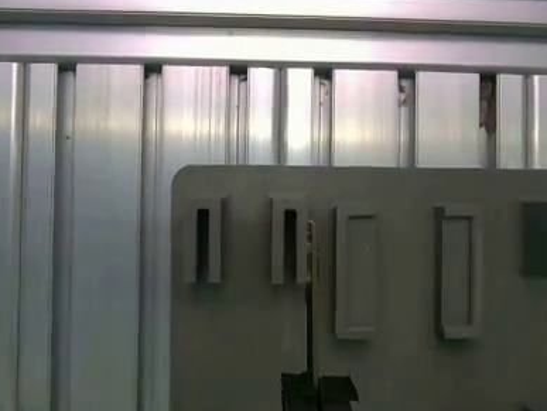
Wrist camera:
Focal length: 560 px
measured depth of the point at x=99, y=341: 26.0 centimeters.
measured depth of the point at x=386, y=122: 26.3 centimeters.
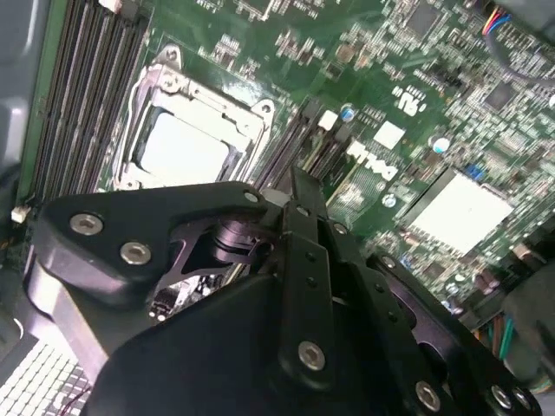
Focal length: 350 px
measured depth of the point at x=519, y=118: 18.2 centimeters.
measured depth of the point at x=181, y=350: 6.1 centimeters.
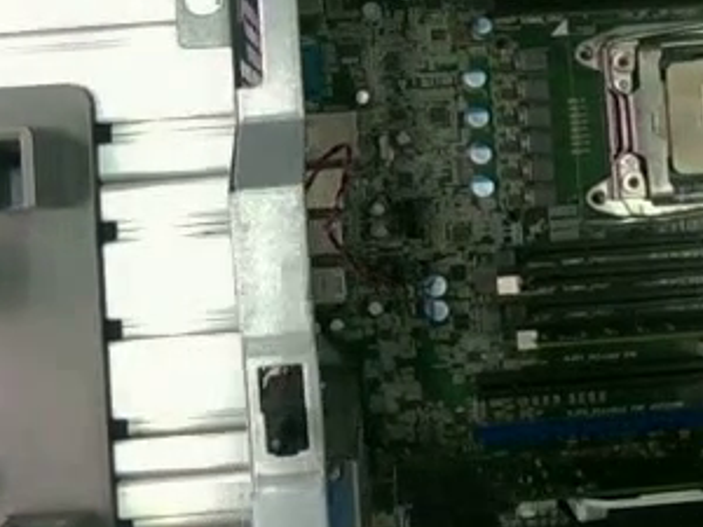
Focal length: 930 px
measured depth of the point at x=486, y=429: 36.1 centimeters.
measured depth of the point at x=430, y=504: 15.4 centimeters.
